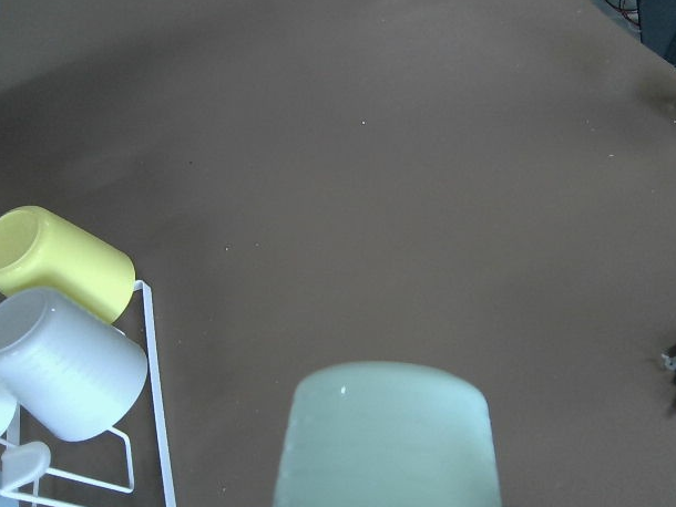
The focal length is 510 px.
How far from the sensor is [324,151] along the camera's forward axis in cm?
53.3

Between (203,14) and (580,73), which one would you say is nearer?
(580,73)

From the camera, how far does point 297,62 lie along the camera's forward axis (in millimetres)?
604

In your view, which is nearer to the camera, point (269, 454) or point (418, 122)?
point (269, 454)

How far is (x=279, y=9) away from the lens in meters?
0.657

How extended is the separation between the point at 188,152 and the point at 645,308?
0.462m

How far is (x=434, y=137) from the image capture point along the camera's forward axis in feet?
1.704

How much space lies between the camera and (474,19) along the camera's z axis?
59.2 cm

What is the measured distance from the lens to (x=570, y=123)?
1.647 feet

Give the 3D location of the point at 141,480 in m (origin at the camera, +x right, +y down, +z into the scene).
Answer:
(-0.153, 0.177, 0.399)

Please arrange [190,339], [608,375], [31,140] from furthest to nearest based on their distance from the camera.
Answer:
[31,140] > [190,339] > [608,375]

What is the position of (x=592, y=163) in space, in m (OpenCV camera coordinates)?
(0.236, -0.084, 0.477)

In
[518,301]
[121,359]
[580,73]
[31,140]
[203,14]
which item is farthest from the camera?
[203,14]

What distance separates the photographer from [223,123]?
0.574 m

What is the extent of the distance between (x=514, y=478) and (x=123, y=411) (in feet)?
0.891

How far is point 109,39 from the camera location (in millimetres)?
681

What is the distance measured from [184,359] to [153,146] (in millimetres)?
259

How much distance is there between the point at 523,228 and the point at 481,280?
64mm

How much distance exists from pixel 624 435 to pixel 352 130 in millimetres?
365

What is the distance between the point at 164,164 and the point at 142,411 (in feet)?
0.872

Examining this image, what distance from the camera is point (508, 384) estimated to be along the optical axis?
1.294 ft

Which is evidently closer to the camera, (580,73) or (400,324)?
(400,324)

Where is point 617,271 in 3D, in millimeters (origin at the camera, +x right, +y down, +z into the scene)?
(230, 15, 423)
